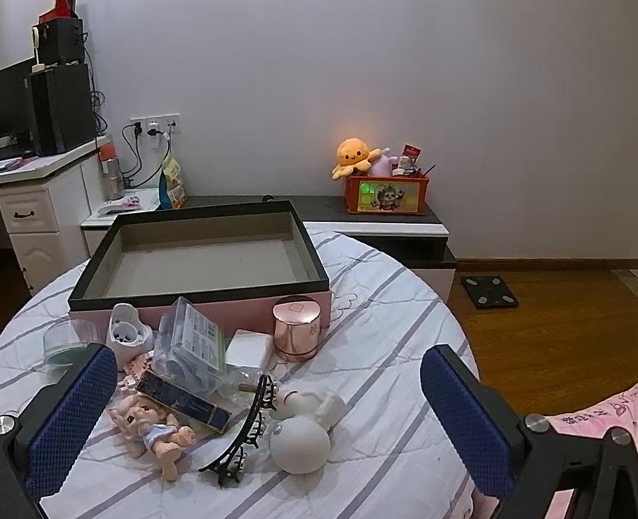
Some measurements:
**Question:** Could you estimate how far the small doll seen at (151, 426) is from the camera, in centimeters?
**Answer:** 23.0 cm

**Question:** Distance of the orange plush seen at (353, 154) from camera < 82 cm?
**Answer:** no

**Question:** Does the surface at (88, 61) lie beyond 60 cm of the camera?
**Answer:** yes

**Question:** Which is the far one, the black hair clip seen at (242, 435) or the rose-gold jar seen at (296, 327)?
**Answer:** the rose-gold jar

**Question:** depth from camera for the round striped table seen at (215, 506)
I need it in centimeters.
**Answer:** 20.7 cm

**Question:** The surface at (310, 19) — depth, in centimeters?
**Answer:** 125.7 cm

